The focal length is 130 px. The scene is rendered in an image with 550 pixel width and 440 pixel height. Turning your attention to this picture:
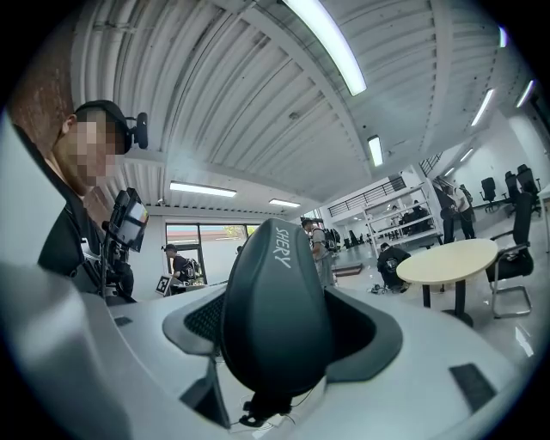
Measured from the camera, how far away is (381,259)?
191.9cm

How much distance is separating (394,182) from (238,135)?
34.091 ft

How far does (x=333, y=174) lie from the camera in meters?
3.18

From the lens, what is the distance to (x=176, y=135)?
4.098 feet

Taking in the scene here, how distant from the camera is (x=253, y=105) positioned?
1.21 meters

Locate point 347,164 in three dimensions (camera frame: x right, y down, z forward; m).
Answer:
(1.741, -1.442, 2.834)

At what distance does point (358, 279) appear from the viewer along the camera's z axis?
2896mm

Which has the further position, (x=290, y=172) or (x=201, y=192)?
(x=290, y=172)

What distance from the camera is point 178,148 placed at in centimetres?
143.8

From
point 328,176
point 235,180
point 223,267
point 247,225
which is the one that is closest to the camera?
point 235,180

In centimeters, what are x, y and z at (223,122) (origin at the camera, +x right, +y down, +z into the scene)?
(-67.6, -126.7, 133.2)

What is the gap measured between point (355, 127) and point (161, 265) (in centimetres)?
503.8

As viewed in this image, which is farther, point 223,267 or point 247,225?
point 247,225

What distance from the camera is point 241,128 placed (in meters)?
1.49

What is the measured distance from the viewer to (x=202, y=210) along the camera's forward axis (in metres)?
3.40

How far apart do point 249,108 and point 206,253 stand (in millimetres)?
3619

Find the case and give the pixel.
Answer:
[273,310]

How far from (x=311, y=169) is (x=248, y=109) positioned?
6.370ft
